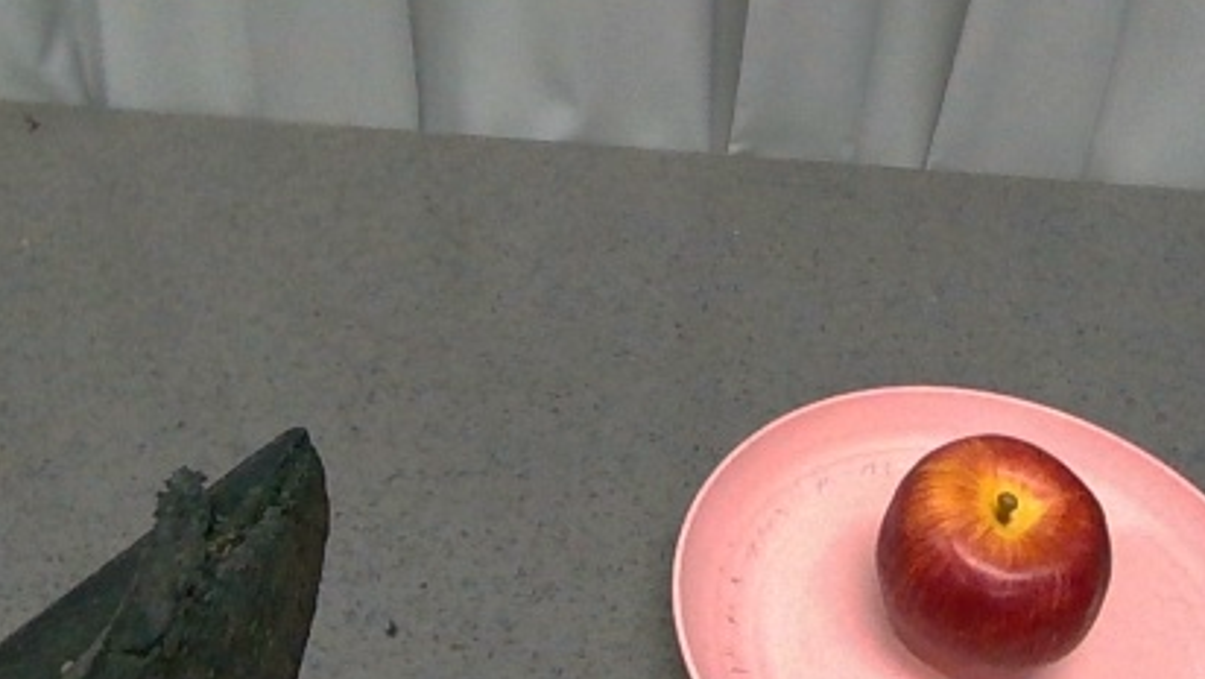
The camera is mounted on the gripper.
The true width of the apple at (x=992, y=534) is 8cm.
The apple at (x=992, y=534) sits 38cm from the camera.
